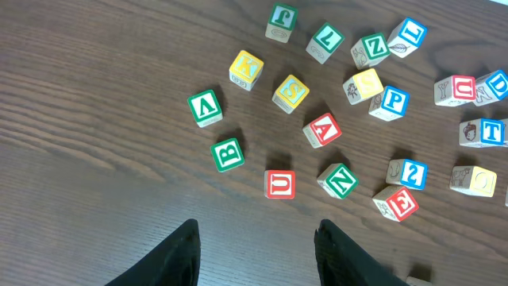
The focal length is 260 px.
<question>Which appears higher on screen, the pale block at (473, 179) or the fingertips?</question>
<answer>the pale block at (473, 179)</answer>
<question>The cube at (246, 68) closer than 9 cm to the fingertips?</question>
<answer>no</answer>
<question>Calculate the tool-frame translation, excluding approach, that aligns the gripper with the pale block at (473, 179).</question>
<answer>right: 25.6 cm, down: 9.8 cm</answer>
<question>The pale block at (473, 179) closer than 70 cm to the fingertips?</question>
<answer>yes</answer>
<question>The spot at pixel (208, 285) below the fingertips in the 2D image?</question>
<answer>yes</answer>
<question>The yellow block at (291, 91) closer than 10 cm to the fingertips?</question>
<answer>no</answer>
